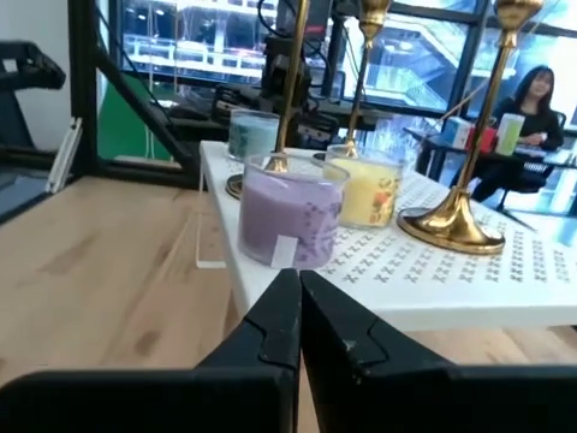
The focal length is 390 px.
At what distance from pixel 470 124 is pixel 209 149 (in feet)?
7.479

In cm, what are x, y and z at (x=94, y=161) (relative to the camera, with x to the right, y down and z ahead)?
(-37.4, -10.5, 72.6)

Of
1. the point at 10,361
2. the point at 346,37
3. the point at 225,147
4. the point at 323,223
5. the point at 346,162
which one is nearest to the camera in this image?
the point at 323,223

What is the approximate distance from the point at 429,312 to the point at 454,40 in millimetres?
4102

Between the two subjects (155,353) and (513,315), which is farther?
(155,353)

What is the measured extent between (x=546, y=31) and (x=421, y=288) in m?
4.409

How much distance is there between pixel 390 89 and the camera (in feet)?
12.201

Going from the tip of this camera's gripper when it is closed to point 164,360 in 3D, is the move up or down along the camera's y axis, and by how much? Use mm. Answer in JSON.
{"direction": "down", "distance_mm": 104}

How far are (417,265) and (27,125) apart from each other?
3.827 meters

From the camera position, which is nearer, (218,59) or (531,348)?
(531,348)

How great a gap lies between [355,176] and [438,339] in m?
0.267

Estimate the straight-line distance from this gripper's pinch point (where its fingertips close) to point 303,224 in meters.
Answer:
0.067

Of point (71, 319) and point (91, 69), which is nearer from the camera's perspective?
point (71, 319)

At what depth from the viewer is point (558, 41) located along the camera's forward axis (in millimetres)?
3620

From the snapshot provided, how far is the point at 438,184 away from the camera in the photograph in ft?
1.290

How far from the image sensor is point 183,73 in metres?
3.446

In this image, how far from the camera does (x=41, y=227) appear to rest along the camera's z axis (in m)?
0.507

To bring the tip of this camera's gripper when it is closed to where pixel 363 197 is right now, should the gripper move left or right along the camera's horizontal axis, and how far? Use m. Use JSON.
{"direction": "right", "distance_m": 0.041}

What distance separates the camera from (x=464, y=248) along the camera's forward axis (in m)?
0.233

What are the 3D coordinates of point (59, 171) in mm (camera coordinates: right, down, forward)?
(-397, -78, 649)

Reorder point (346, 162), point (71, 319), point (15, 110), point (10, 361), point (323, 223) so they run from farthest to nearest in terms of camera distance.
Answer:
point (15, 110), point (71, 319), point (10, 361), point (346, 162), point (323, 223)

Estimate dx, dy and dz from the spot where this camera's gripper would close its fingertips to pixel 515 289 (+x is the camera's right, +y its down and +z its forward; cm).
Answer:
(10.8, 1.8, 8.9)

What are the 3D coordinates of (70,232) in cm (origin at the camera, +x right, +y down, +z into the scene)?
(-29.4, 2.2, 50.6)

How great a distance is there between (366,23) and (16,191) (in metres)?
0.587

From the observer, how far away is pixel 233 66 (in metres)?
3.443

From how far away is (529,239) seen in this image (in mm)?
276

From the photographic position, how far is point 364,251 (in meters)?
0.213
